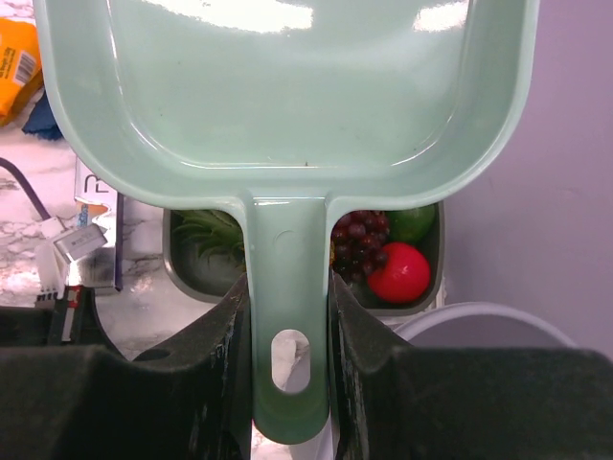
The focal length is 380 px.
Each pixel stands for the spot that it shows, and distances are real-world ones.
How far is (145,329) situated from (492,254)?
457mm

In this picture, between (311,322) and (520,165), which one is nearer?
(311,322)

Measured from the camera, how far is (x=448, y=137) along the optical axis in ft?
0.46

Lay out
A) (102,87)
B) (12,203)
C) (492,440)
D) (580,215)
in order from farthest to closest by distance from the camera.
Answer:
(12,203) → (580,215) → (102,87) → (492,440)

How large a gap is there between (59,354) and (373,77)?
12.9 centimetres

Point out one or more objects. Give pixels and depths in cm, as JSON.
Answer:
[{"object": "grey tray", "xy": [182, 278], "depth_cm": 42.2}, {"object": "pale green dustpan", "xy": [287, 86], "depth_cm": 13.5}, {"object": "grey bin", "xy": [479, 321], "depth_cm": 27.2}]

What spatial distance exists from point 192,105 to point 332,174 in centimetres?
5.7

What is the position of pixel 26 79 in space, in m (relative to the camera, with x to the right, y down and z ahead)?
(-0.332, -0.179, 0.436)

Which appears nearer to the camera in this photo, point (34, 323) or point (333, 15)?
point (333, 15)

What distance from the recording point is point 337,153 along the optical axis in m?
0.14

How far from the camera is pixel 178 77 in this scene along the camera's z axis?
0.13 metres

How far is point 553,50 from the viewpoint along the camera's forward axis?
437 mm

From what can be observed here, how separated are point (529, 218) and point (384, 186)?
1.307ft

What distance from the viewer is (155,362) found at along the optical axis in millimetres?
68

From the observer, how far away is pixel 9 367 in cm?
3.3

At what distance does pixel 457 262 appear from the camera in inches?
22.64

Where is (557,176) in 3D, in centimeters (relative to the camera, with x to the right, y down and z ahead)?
(27.6, -6.1, 41.3)

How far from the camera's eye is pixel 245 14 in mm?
130
